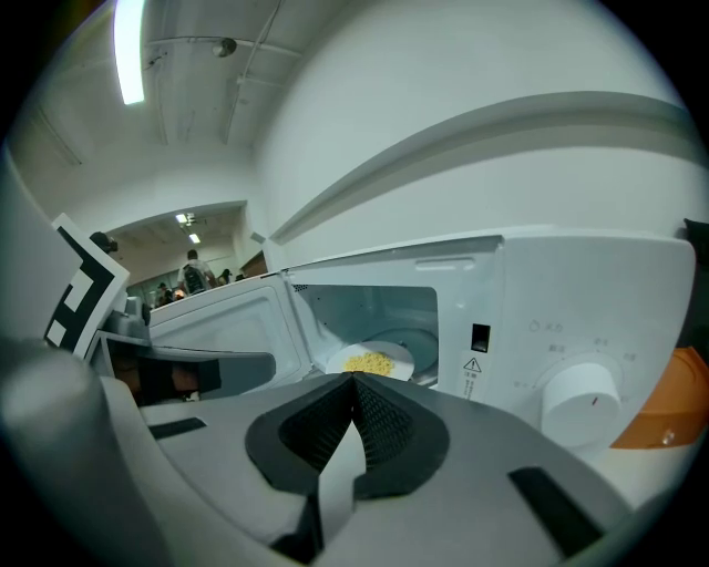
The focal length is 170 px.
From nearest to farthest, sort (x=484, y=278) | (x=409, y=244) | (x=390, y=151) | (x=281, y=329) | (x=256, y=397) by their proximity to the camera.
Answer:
(x=256, y=397)
(x=484, y=278)
(x=409, y=244)
(x=281, y=329)
(x=390, y=151)

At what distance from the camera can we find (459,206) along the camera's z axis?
2.329ft

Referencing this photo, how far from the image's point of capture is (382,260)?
0.471 ft

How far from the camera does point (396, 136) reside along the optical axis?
2.169ft

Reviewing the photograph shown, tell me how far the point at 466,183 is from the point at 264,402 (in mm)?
992

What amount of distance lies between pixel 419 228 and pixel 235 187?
8.588 feet

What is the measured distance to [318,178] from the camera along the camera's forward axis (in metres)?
1.151

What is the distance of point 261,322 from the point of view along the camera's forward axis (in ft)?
0.970

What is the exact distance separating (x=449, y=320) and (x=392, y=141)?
962 mm

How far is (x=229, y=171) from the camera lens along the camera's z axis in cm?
185.1

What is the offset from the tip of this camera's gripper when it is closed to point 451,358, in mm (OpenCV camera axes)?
(85, 4, 13)

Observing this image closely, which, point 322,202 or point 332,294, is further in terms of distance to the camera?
point 322,202

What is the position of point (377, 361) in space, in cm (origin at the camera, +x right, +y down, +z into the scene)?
(3.9, 13.1, 28.1)

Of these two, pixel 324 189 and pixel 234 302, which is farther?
pixel 324 189

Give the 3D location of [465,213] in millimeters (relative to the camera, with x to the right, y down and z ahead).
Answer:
(544, -366, 698)

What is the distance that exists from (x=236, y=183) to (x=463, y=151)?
2791 millimetres

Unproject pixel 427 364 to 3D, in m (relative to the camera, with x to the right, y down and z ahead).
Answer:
(0.127, 0.137, 0.269)

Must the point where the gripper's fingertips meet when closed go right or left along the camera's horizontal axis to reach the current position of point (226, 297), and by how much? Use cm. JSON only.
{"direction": "left", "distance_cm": 21.2}

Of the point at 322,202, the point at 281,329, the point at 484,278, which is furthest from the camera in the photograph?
the point at 322,202

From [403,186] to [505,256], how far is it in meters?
1.005

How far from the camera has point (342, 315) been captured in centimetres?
44.0

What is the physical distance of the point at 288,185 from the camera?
1.485 meters

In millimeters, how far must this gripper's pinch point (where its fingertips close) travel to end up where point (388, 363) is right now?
194

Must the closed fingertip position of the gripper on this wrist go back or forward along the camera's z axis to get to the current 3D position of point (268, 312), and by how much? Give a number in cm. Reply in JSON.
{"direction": "forward", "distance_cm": 19.7}

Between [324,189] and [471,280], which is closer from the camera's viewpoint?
[471,280]

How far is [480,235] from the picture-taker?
0.082m

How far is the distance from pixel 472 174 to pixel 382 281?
0.881 meters
